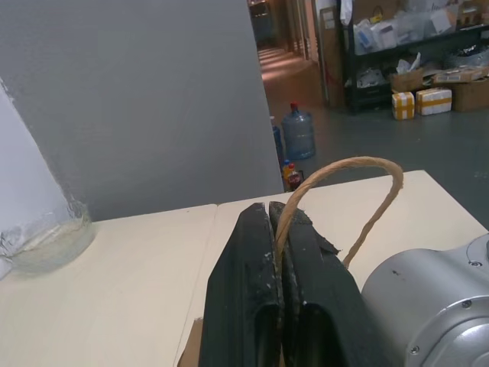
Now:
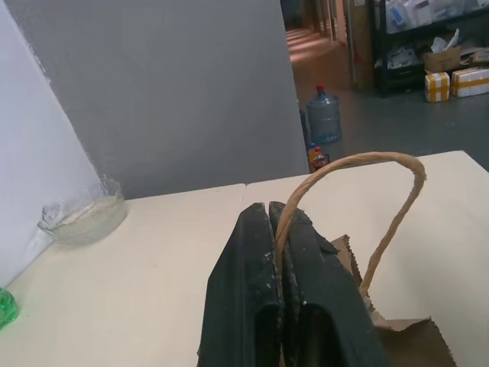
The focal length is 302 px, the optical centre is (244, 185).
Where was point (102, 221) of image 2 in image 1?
[66, 245]
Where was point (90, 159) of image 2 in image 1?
[56, 179]
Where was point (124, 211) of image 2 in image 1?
[91, 234]
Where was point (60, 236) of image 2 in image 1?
[20, 263]
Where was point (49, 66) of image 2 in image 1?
[12, 85]
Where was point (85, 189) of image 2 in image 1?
[50, 212]
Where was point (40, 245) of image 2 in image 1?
out of view
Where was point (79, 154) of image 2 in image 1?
[44, 174]
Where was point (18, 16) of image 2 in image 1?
out of view
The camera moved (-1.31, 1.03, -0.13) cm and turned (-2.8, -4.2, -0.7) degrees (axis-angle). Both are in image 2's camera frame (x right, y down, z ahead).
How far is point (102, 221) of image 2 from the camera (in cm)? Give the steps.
In image 1: (66, 245)
Lens distortion: small
Without the rotation = (66, 245) rotated by (2.8, 4.2, 0.7) degrees = (95, 226)
Parallax in x = 95 - 102 = -7 px, too small to triangulate
Depth ~ 56.5 cm
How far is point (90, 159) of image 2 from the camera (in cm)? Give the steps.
In image 1: (56, 179)
Lens distortion: small
Without the rotation = (56, 179) rotated by (2.8, 4.2, 0.7) degrees = (85, 163)
Parallax in x = 85 - 90 = -5 px, too small to triangulate
Depth ~ 73.6 cm
